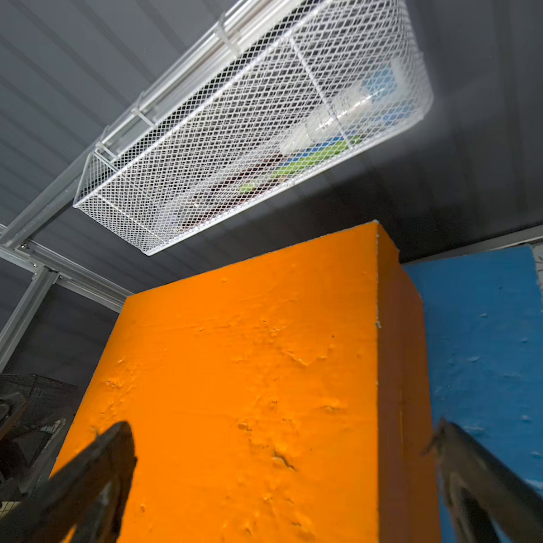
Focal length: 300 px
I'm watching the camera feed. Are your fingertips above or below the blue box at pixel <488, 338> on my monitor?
below
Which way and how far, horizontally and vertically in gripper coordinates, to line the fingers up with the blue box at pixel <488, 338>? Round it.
right: 15 centimetres / down: 6 centimetres
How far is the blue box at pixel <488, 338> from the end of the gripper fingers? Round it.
21 centimetres
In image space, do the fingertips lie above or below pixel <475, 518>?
above
